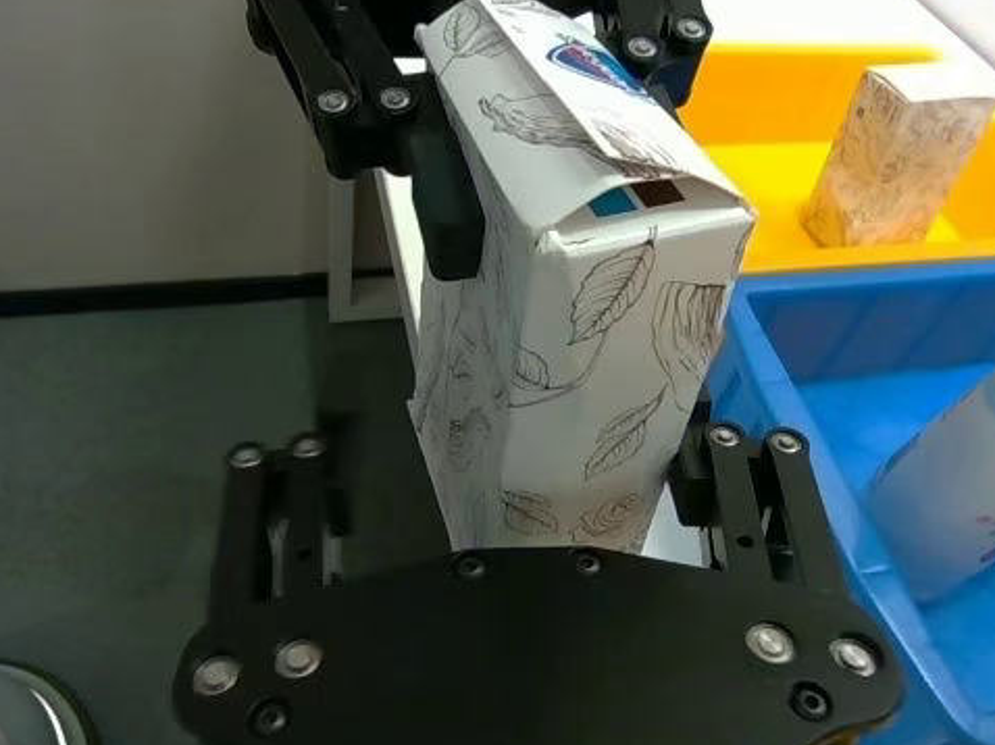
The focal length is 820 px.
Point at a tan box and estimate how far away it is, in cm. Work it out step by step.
Position in the image: (914, 123)
Opposite edges: (842, 129), (951, 186)
Size in the image = sqrt((951 - 842)**2 + (186 - 129)**2) = 123 px
Actual size ~ 5.8 cm
Depth = focal length * actual size / size in the image = 820 * 5.8 / 123 = 38.7 cm
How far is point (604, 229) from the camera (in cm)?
10.1
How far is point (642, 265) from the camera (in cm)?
10.5
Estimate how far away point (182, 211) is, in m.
1.15
